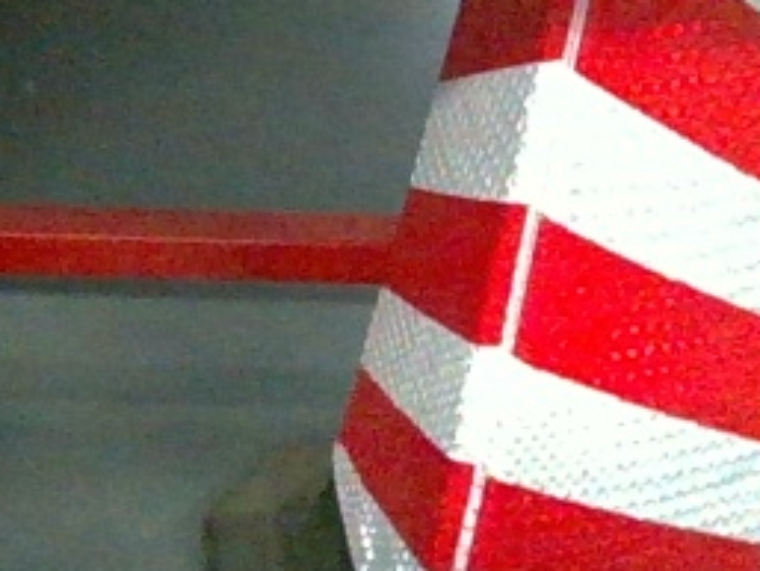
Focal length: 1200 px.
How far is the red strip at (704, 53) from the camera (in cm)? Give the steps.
True span ≈ 5.4 cm
Edges: (662, 121), (738, 2)
Span in the image = √((738 − 662)² + (121 − 2)²) = 141 px
Depth = focal length × true span ÷ span in the image = 1200 × 5.4 ÷ 141 = 46.0 cm
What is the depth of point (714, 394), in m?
0.542
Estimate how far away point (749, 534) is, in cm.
58.4
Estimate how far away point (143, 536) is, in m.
0.815
